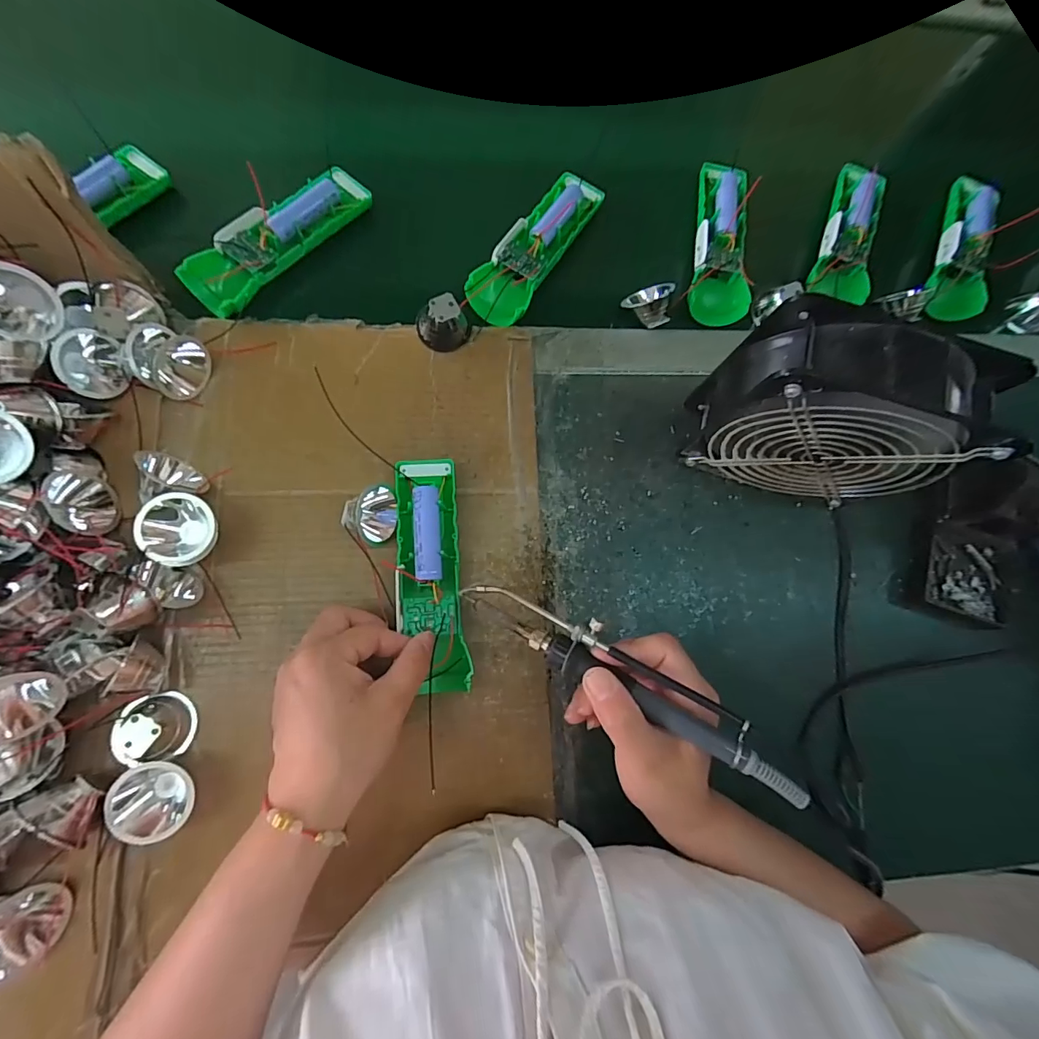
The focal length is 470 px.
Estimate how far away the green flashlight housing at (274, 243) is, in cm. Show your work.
Edges: (195, 299), (348, 173)
Physical size ≈ 15.7 cm
Apparent size = √((348 - 195)² + (299 - 173)²) = 198 px
Distance from the camera = focal length × physical size / apparent size = 470 × 15.7 / 198 = 37.3 cm
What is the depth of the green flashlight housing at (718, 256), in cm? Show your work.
Edges: (718, 165), (718, 328)
Physical size ≈ 14.0 cm
Apparent size = 328 - 165 = 163 px
Distance from the camera = focal length × physical size / apparent size = 470 × 14.0 / 163 = 40.4 cm
